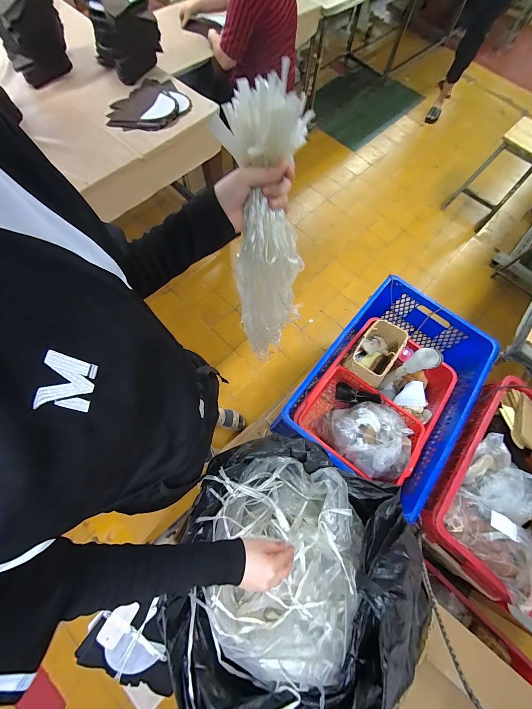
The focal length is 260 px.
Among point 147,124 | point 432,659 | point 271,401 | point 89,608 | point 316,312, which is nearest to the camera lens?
point 89,608

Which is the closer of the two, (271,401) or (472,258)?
(271,401)

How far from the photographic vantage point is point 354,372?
39.50 inches

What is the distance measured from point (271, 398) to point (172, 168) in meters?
1.180

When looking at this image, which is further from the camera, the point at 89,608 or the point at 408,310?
the point at 408,310

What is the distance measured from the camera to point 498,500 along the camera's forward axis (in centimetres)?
72.3

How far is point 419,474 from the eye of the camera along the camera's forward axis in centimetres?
84.8

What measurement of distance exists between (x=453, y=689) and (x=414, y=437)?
2.077 feet

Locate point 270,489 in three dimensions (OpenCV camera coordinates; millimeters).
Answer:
(11, 322, 618)

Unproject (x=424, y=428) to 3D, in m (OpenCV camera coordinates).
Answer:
(0.571, 0.268, 0.938)

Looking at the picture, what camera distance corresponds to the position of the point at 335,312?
1.698m

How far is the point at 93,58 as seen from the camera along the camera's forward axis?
1146mm

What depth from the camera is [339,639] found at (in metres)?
0.499

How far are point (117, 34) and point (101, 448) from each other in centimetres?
157.3

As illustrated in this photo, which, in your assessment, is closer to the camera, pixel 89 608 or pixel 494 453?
pixel 89 608

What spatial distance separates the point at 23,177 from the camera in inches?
7.96

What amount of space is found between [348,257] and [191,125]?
1186 millimetres

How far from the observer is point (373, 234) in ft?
6.128

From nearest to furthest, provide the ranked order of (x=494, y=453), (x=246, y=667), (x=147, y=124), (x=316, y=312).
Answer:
(x=246, y=667) → (x=494, y=453) → (x=147, y=124) → (x=316, y=312)

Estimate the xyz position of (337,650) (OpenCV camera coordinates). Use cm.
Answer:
(13.5, 55.9, 49.1)

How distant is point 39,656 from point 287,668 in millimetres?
425

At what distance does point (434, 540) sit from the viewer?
83.4cm

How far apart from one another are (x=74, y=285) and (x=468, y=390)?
3.828ft
